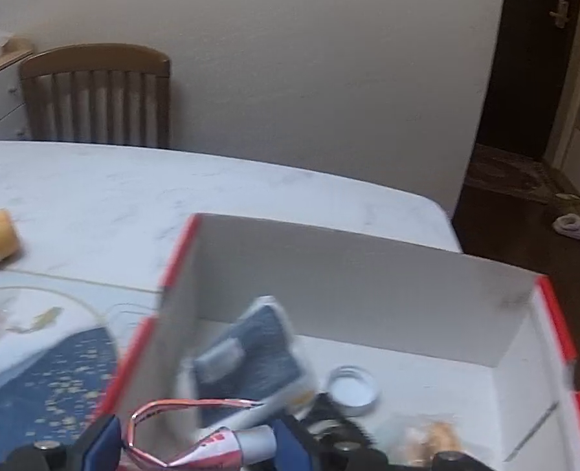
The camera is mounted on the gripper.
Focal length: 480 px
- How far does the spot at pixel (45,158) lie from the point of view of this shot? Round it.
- 66 cm
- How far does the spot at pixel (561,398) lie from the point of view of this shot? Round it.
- 27 cm
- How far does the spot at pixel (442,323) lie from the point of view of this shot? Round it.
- 39 cm
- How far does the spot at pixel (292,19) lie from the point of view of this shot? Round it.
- 120 cm
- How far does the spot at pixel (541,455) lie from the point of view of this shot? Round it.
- 28 cm
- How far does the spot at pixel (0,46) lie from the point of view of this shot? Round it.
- 115 cm
